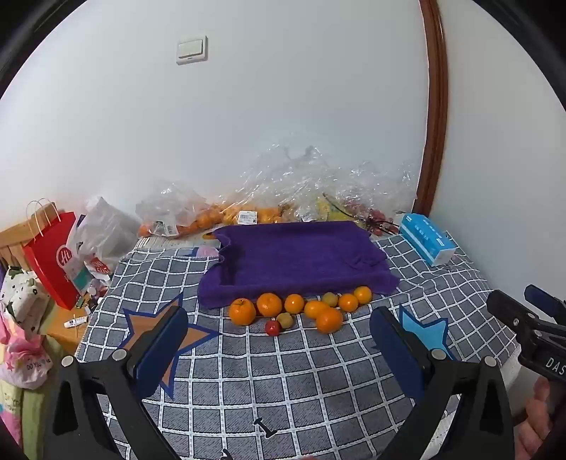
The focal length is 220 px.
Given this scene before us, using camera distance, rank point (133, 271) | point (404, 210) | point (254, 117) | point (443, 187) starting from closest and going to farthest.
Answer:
1. point (133, 271)
2. point (254, 117)
3. point (443, 187)
4. point (404, 210)

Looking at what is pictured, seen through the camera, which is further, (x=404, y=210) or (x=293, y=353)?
(x=404, y=210)

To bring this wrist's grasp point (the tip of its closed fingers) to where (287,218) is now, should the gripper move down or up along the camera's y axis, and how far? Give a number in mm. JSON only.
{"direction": "up", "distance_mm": 108}

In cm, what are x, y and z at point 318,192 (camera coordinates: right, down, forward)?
(10.9, -14.7, 57.9)

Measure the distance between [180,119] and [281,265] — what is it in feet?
1.568

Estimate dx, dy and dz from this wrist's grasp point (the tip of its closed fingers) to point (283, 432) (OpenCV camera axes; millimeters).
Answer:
(5, 185, 55)

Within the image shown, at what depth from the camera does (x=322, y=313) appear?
0.311 m

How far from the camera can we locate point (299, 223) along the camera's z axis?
53.1 cm

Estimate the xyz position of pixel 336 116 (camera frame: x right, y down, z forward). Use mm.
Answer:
(165, -375, 537)

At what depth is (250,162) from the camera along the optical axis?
53.1cm

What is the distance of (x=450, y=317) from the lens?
0.996ft

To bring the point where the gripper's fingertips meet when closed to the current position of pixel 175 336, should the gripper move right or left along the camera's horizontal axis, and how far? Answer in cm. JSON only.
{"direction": "left", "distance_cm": 4.7}

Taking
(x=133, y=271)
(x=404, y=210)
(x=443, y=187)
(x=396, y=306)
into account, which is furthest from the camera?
(x=404, y=210)

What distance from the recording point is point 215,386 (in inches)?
9.05

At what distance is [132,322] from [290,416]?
29.6 centimetres

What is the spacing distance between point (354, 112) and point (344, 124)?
0.056 meters

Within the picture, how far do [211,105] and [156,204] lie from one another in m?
0.311

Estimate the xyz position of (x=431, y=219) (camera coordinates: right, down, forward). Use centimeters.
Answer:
(58.8, -10.0, 68.9)

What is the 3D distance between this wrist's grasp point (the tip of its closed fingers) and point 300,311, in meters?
0.230

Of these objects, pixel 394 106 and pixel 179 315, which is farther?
pixel 394 106

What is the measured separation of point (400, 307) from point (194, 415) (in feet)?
1.216

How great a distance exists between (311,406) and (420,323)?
0.792 feet

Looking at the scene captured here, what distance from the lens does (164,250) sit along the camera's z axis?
47.5cm

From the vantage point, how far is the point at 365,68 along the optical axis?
0.452m

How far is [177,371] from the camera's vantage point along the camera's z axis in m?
0.244

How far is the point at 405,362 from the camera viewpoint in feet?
0.214

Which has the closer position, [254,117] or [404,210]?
[254,117]
